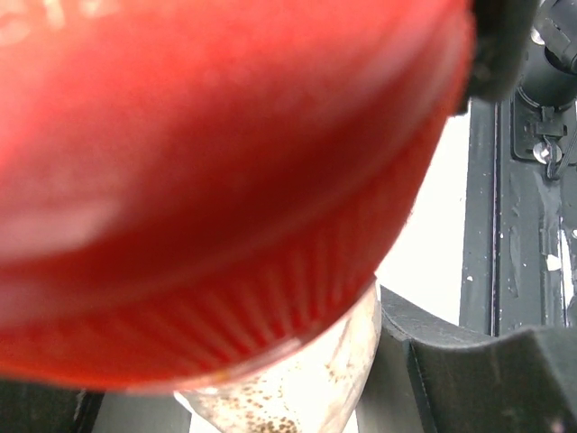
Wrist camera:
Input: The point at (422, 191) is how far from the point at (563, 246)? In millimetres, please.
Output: Around 154 millimetres, point to point.
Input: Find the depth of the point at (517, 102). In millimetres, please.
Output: It's 435 millimetres away.
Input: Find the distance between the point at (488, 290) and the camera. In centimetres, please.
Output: 36.9 centimetres.
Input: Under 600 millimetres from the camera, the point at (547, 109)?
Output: Yes
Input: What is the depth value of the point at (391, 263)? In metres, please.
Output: It's roughly 0.381 metres from the lens.
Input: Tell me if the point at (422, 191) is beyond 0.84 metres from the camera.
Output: No
